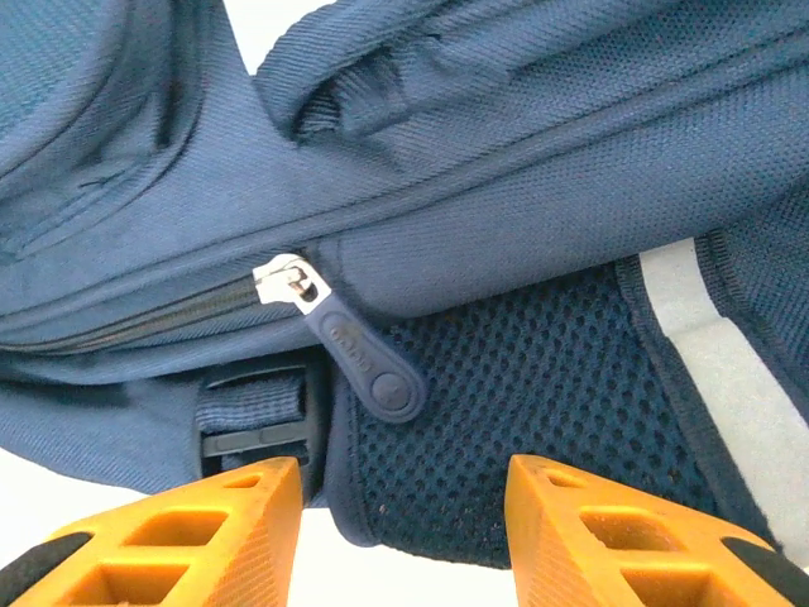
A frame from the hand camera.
Drag the strap buckle at x=254, y=431 horizontally toward the nearest side edge of the frame. Which of its sides is at the back, left or right?

right

If you cropped rows off the bottom of the photo one at a time, which of the strap buckle at x=254, y=431 or the metal slider at x=285, y=280 would disappear first?

the strap buckle

Picture a shutter sliding down over the image from the top. Which gets covered first: the strap buckle at x=254, y=431 or the metal slider at x=285, y=280?

the metal slider

